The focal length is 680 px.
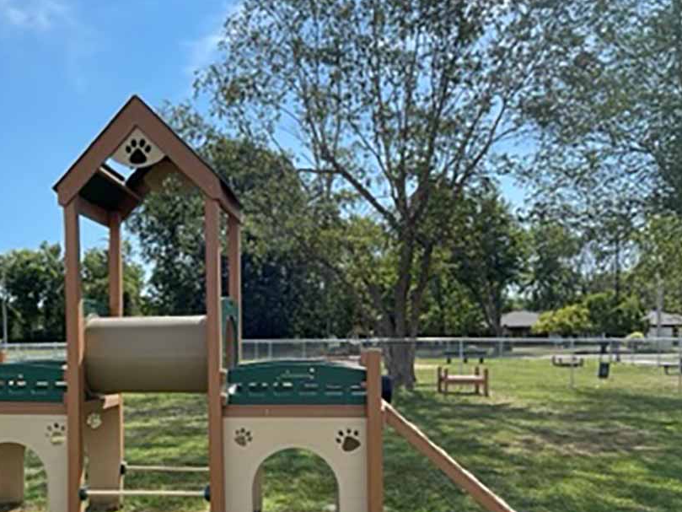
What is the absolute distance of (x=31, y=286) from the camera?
61286 millimetres

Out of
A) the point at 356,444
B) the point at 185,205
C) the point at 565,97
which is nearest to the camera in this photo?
the point at 356,444

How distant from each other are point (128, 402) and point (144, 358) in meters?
10.9

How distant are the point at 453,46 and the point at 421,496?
44.2ft

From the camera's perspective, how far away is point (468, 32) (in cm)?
1766

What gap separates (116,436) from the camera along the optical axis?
596cm

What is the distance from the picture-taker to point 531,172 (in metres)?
19.9

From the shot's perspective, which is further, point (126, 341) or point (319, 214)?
point (319, 214)

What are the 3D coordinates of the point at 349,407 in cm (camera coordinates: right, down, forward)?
(5, 113, 500)

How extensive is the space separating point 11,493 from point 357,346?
1630 centimetres

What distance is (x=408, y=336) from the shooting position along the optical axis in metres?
20.3

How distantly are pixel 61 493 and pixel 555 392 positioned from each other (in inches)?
620

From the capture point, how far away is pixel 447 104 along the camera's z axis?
59.6ft

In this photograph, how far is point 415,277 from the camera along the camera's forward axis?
118 ft

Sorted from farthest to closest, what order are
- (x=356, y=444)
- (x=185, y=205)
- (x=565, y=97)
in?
(x=185, y=205), (x=565, y=97), (x=356, y=444)

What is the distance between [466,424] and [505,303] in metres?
62.1

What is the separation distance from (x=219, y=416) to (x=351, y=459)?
3.40 feet

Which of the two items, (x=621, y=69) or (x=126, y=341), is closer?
(x=126, y=341)

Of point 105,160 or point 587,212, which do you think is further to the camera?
point 587,212

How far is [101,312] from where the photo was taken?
249 inches

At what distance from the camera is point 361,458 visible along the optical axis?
4.96 m

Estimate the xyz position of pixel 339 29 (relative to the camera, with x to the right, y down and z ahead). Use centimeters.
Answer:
(-17, -557, 1795)

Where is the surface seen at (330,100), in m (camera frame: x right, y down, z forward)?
(-0.40, -3.92, 18.25)
